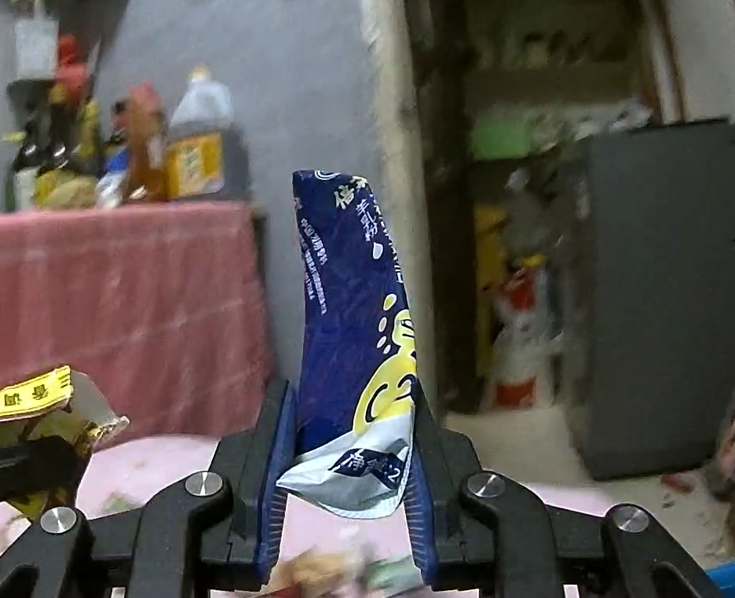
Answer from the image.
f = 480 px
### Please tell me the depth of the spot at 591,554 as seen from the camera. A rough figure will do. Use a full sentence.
In this image, the depth of the spot at 591,554 is roughly 7 centimeters.

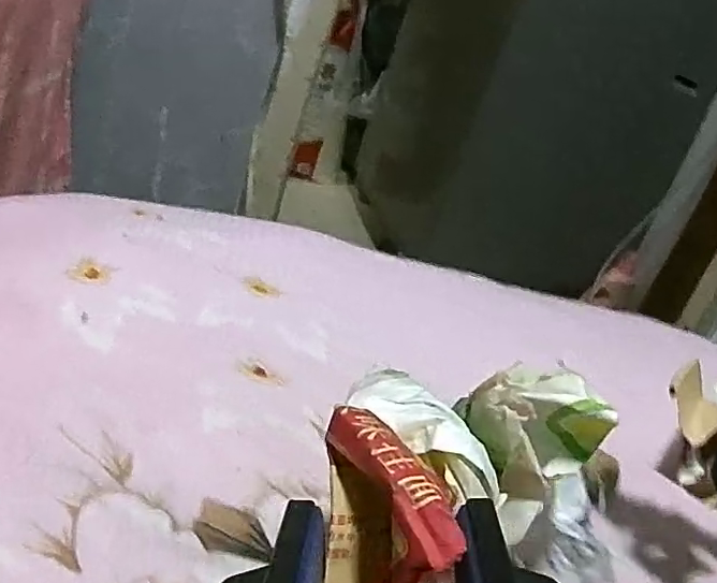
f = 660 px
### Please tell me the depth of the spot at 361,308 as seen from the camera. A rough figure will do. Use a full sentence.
In this image, the depth of the spot at 361,308 is roughly 28 centimeters.

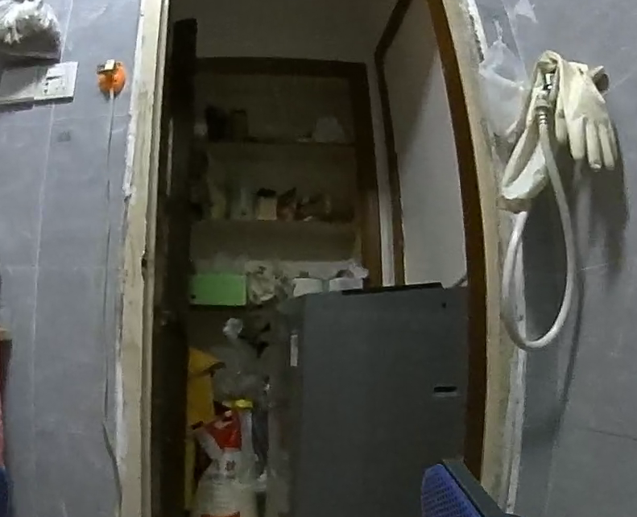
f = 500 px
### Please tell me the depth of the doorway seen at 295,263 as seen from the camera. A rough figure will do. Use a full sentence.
In this image, the depth of the doorway seen at 295,263 is roughly 220 centimeters.

